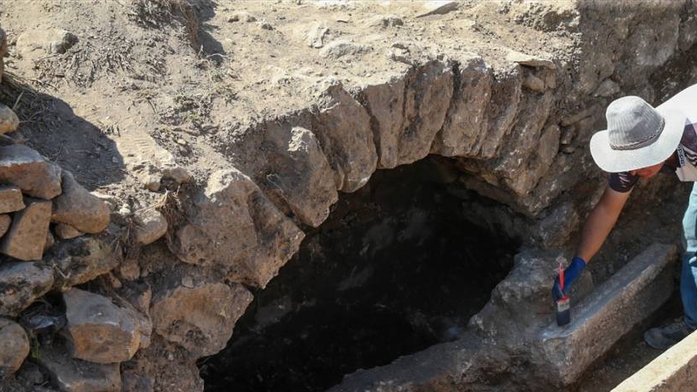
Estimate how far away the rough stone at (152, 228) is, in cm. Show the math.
Edges: (150, 208), (150, 244)
Real span: about 13.0 cm
Span in pixels = 244 - 208 = 36 px
Focal length: about 820 px
Depth = focal length * real span / span in pixels = 820 * 13.0 / 36 = 296.1 cm
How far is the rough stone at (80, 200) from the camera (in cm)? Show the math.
Edges: (54, 200), (110, 222)
Real span: about 20.0 cm
Span in pixels = sqrt((110 - 54)^2 + (222 - 200)^2) = 60 px
Depth = focal length * real span / span in pixels = 820 * 20.0 / 60 = 273.3 cm
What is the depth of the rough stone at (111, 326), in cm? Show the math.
Edges: (65, 328), (150, 328)
Real span: about 28.9 cm
Span in pixels = 150 - 65 = 85 px
Depth = focal length * real span / span in pixels = 820 * 28.9 / 85 = 278.8 cm
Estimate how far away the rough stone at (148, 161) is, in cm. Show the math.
Edges: (123, 132), (179, 184)
Real span: about 28.3 cm
Span in pixels = sqrt((179 - 123)^2 + (184 - 132)^2) = 76 px
Depth = focal length * real span / span in pixels = 820 * 28.3 / 76 = 305.3 cm
